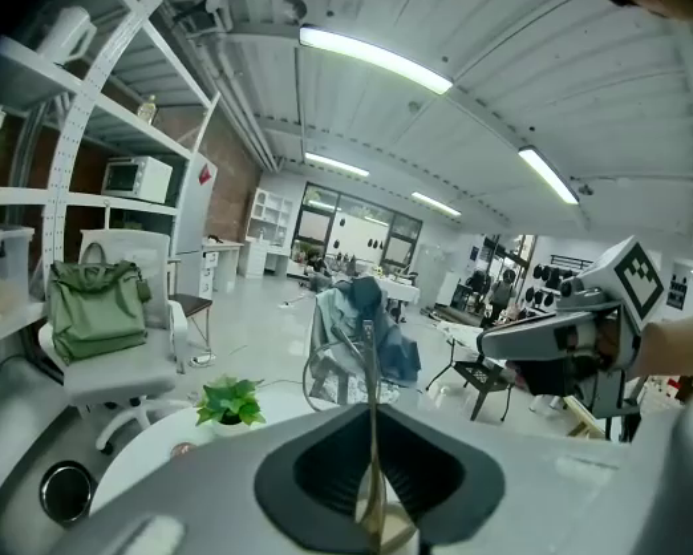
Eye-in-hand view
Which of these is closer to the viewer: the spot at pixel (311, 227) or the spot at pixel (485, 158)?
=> spot at pixel (485, 158)
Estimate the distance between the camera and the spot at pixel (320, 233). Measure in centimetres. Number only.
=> 457
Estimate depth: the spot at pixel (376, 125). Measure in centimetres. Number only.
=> 251
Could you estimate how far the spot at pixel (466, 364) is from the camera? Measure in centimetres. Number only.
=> 139
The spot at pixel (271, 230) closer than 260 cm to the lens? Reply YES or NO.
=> NO
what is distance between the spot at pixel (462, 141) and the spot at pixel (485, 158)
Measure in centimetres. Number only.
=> 43
